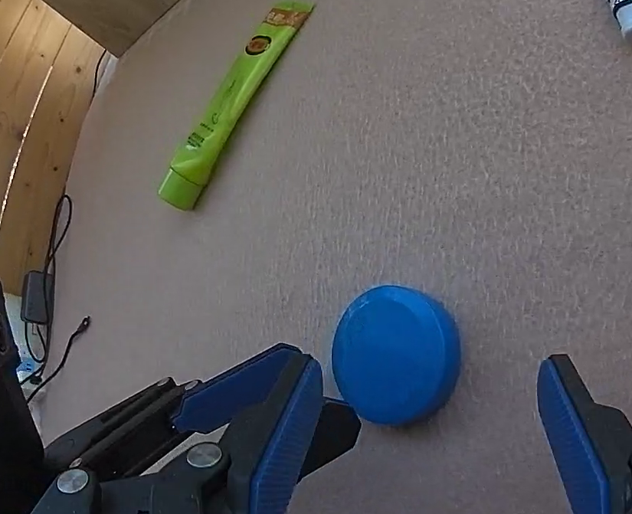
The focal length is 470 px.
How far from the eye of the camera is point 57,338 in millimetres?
523

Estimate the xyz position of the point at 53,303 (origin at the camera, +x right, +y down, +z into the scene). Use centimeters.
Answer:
(-35.5, 6.2, 56.0)

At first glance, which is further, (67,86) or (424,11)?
(67,86)

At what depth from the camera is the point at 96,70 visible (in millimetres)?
662

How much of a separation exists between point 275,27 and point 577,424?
0.943 ft

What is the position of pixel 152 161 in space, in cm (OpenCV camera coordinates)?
(-14.8, -8.1, 39.6)

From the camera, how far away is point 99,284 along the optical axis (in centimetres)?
42.8

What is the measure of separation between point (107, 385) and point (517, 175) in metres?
0.365

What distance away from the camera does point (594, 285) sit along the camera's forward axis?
125 millimetres

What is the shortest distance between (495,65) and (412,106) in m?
0.041

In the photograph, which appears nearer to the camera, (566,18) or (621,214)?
(621,214)

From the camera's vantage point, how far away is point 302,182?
23.4 centimetres

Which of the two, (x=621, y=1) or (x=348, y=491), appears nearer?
(x=621, y=1)

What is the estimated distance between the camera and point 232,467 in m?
0.081

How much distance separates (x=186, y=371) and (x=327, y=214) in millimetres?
139

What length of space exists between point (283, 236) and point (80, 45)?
2.178ft

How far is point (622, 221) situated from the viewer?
12.2 cm

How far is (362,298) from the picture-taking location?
16.9 centimetres

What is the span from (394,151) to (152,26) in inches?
19.90

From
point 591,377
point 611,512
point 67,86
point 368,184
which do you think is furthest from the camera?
point 67,86

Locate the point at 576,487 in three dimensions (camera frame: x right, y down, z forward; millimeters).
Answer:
(47, 46, 73)

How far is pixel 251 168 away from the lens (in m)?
0.272

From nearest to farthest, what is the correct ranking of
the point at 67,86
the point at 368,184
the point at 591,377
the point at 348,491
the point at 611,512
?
the point at 611,512 → the point at 591,377 → the point at 348,491 → the point at 368,184 → the point at 67,86
